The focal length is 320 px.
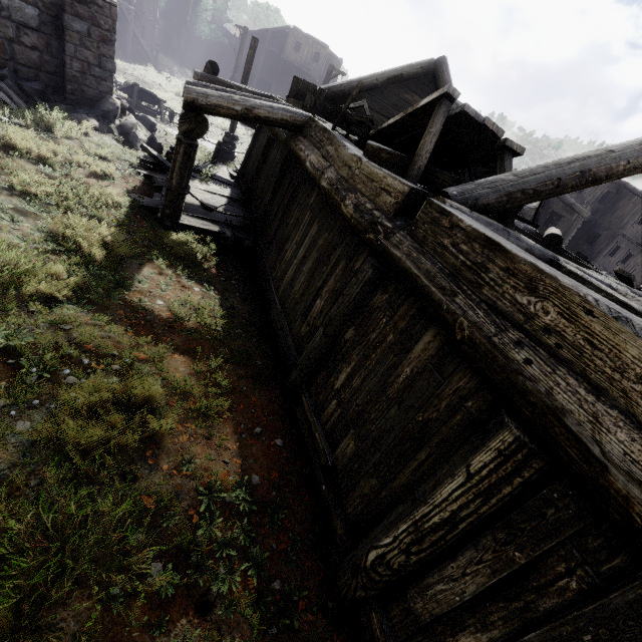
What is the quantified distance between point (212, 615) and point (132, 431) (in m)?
1.81

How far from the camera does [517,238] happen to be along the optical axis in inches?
156

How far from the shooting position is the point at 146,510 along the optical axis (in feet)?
9.60

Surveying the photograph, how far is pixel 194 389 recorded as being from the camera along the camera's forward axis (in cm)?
407

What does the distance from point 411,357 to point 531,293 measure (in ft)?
3.78

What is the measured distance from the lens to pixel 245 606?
2711 mm

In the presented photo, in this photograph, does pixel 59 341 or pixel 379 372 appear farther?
pixel 59 341

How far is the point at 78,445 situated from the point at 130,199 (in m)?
6.26

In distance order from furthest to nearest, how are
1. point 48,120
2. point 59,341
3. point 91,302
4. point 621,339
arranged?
point 48,120 > point 91,302 > point 59,341 > point 621,339

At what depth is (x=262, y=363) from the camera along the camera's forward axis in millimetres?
5281

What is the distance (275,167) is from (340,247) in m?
4.59

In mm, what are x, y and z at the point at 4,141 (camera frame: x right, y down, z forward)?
(-6124, -3465, 6211)

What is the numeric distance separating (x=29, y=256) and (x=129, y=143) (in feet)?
28.7

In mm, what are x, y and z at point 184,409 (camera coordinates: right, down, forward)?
(-1620, 1050, 3797)

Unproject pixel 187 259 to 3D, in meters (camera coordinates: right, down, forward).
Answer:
(-2.79, -1.29, 6.69)

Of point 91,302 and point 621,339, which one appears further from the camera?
point 91,302

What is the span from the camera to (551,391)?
194cm

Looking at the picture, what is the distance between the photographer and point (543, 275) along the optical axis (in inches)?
85.7

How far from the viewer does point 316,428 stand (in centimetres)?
411

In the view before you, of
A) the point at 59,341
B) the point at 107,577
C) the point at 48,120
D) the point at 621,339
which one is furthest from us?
the point at 48,120

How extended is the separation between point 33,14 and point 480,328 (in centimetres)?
1384

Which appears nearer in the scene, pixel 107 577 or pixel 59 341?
pixel 107 577

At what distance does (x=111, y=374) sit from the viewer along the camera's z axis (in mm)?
3768
